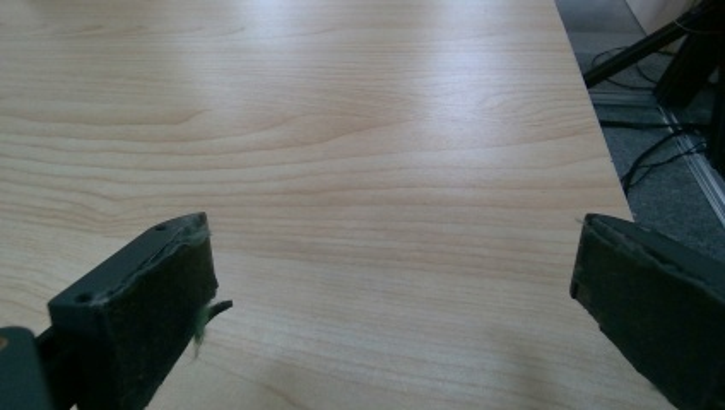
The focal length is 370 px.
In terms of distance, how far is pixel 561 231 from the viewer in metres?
0.138

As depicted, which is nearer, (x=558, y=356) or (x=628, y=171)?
(x=558, y=356)

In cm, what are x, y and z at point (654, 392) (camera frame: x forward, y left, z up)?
(10.3, -8.1, -5.2)

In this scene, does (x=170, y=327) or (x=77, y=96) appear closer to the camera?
(x=170, y=327)

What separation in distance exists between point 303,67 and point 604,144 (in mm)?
166

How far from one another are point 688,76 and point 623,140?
11.48 inches

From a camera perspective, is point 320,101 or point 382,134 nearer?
point 382,134

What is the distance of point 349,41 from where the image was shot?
0.799ft

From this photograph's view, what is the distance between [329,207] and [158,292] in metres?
0.091

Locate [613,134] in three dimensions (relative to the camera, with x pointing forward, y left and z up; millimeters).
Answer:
(1189, -809, 227)

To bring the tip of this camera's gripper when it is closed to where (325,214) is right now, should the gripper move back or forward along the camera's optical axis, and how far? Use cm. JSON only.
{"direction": "forward", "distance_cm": 3.8}

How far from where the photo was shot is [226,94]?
0.211 meters

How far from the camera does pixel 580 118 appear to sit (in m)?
0.179

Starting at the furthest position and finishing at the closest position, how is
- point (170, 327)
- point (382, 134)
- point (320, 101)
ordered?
point (320, 101)
point (382, 134)
point (170, 327)

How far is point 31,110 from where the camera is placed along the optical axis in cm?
21.4

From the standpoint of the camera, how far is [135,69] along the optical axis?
238 millimetres

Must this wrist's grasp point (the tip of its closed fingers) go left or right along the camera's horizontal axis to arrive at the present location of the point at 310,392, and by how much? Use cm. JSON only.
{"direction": "left", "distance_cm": 2.4}

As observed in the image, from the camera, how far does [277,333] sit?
0.392 ft

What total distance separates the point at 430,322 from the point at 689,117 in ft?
5.063

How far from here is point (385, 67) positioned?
0.721ft

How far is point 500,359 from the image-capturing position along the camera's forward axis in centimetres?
11.0

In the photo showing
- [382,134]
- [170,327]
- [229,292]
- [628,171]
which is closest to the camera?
[170,327]

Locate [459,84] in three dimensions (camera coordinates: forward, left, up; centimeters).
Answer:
(20.4, -5.3, 6.6)

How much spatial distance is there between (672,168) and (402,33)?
1209 millimetres

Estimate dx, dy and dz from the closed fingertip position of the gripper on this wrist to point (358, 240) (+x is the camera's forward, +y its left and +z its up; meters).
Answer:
(0.029, 0.010, -0.007)

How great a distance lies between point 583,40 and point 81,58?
68.53 inches

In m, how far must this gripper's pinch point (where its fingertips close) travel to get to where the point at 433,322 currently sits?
0.035
